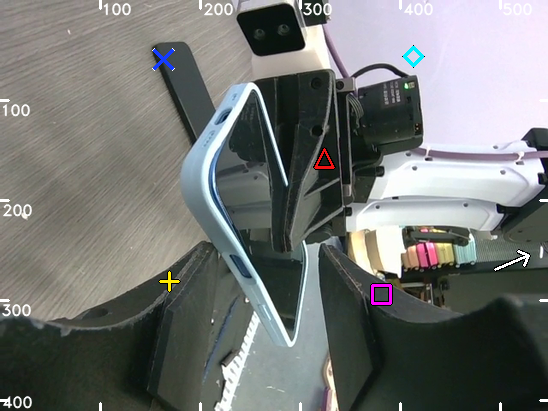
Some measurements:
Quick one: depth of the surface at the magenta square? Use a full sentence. The range from the camera to the surface at the magenta square is 8.5 cm.
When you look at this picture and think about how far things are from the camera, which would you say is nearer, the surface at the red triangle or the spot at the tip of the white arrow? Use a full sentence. Looking at the surface at the red triangle and the spot at the tip of the white arrow, what sits nearer the lens is the surface at the red triangle.
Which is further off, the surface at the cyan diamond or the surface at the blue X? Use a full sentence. In this photo, of the surface at the cyan diamond and the surface at the blue X, the more distant one is the surface at the cyan diamond.
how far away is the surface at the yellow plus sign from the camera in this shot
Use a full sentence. Looking through the camera, the surface at the yellow plus sign is about 9.5 cm away.
